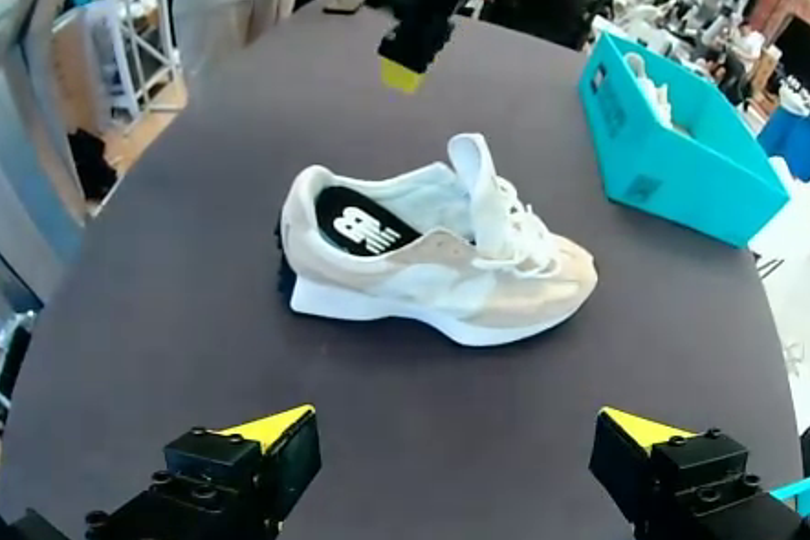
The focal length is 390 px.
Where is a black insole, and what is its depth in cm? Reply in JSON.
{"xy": [352, 218], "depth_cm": 29.3}
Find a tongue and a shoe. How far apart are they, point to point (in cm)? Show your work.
Tongue: pixel (471, 158), depth ≈ 24.7 cm
Shoe: pixel (438, 246), depth ≈ 26.0 cm
Gap in the image plane ≈ 6.2 cm
Depth gap = 26.0 − 24.7 = 1.3 cm
Straight-line distance = √(gap in the image plane² + depth gap²) = √(6.2² + 1.3²) = 6.3 cm
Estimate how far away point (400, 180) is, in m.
0.30
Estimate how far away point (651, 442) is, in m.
0.08
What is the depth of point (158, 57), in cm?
137.9
